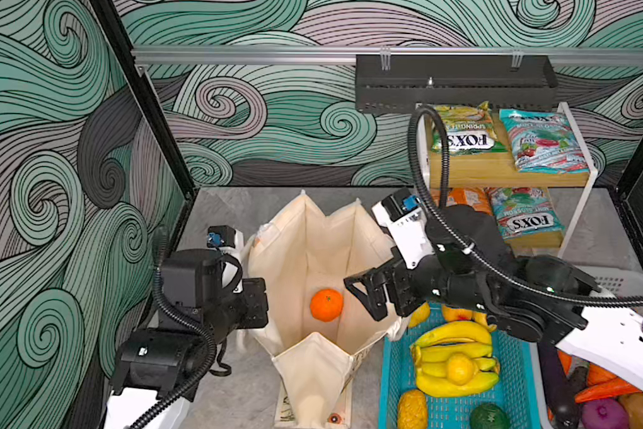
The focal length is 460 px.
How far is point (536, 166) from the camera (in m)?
0.78
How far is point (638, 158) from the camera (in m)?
1.18
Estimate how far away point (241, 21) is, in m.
0.94
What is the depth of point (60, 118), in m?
0.79
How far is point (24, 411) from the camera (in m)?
0.72
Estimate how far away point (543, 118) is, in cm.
85.3
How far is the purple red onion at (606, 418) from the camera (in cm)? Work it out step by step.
Physical size ≈ 8.2 cm
Endpoints: (583, 423), (629, 414)
Apparent size = √((629 − 583)² + (423 − 414)²) = 47 px
Depth = focal length × physical size / apparent size = 460 × 8.2 / 47 = 80.3 cm
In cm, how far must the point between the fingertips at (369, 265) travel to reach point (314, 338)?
13.2
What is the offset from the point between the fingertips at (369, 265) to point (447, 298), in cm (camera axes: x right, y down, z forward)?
9.3, 2.7, -12.4
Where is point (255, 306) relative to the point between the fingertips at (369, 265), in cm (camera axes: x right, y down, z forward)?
-15.8, 5.5, -1.2
